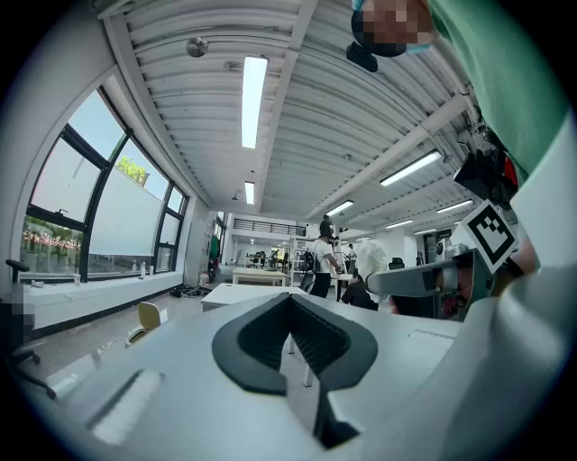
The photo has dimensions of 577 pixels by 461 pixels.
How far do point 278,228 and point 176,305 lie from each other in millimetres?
4062

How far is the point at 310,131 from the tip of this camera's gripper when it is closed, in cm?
224.7

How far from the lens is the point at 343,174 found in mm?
2713

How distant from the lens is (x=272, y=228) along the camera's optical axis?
5253 millimetres

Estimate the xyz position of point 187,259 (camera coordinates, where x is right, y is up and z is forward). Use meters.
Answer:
(-2.704, -0.860, 3.152)

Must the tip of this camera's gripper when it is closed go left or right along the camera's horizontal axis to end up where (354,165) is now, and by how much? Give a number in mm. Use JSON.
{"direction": "right", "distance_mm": 1318}

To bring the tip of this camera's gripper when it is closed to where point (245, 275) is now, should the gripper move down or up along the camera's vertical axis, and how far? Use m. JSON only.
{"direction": "down", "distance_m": 0.823}

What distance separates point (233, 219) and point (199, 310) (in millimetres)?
3665

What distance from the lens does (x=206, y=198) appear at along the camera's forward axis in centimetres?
418.7

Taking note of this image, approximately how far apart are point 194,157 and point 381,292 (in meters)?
3.364

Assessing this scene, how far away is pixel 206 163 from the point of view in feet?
8.385

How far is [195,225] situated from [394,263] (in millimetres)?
5560

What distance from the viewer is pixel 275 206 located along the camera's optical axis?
479.8 centimetres

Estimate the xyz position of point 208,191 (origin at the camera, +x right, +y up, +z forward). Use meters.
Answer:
(-2.468, 1.159, 3.870)

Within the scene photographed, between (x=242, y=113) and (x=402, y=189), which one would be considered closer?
(x=242, y=113)

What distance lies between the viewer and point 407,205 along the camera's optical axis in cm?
365.0

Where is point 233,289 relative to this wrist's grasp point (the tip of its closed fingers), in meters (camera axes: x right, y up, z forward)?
(-0.490, -0.496, 0.997)

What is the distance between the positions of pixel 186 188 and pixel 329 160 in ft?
11.563

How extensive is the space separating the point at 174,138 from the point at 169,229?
2.146 metres

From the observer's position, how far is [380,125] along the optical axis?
143.7cm

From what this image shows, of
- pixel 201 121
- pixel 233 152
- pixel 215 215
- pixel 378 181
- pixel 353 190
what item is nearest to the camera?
pixel 201 121

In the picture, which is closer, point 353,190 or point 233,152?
point 233,152

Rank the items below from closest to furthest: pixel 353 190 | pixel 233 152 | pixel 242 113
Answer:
pixel 242 113, pixel 233 152, pixel 353 190

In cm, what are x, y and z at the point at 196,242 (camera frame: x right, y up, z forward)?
(-248.3, -40.0, 330.5)

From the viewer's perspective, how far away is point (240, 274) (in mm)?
2322

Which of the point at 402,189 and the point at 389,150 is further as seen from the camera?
the point at 402,189

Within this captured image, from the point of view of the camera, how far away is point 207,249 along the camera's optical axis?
3.840 m
